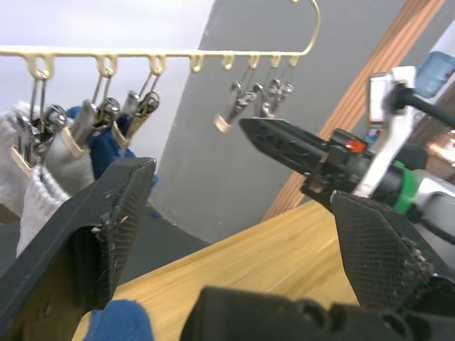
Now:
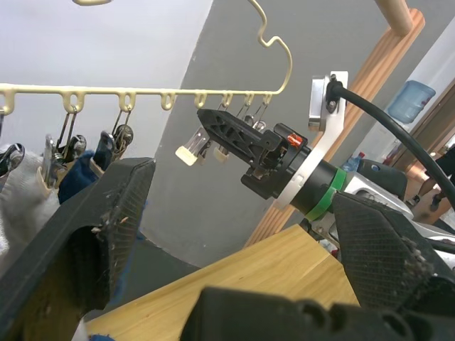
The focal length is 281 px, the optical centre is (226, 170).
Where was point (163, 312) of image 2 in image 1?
[185, 280]
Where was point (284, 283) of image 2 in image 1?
[303, 255]
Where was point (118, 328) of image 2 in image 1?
[144, 294]
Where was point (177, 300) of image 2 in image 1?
[198, 270]
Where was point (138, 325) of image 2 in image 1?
[162, 292]
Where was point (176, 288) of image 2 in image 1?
[197, 259]
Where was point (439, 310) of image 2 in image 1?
on the gripper
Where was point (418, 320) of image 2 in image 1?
on the gripper
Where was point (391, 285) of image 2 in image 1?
on the gripper
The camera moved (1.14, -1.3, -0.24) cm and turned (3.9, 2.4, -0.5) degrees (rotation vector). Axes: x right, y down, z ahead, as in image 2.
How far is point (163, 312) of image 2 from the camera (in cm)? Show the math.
Same point in image 1: (185, 280)
Lens distortion: small
Without the rotation = (185, 280) rotated by (-3.9, -2.4, 0.5) degrees = (170, 303)
Parallax in y = 303 - 312 = -9 px, too small to triangulate
Depth ~ 37.4 cm
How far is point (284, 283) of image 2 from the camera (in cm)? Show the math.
Same point in image 1: (303, 255)
Lens distortion: small
Without the rotation = (303, 255) rotated by (-3.9, -2.4, 0.5) degrees = (291, 276)
Parallax in x = 291 - 284 = 7 px, too small to triangulate
Depth ~ 47.1 cm
